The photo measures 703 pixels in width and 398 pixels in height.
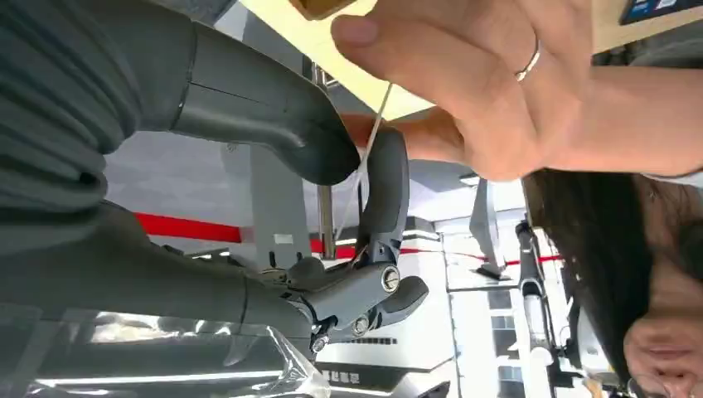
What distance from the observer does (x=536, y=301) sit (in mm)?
1640

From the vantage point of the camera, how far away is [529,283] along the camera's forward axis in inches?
65.09

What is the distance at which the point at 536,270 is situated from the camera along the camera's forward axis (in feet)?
5.495

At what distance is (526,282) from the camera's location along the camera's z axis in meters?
1.659

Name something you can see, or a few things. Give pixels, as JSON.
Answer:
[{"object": "thin card", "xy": [375, 132]}]

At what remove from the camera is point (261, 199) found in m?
1.071

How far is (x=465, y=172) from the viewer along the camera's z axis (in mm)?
3290

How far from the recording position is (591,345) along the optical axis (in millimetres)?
1471

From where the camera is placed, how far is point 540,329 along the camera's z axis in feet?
5.329
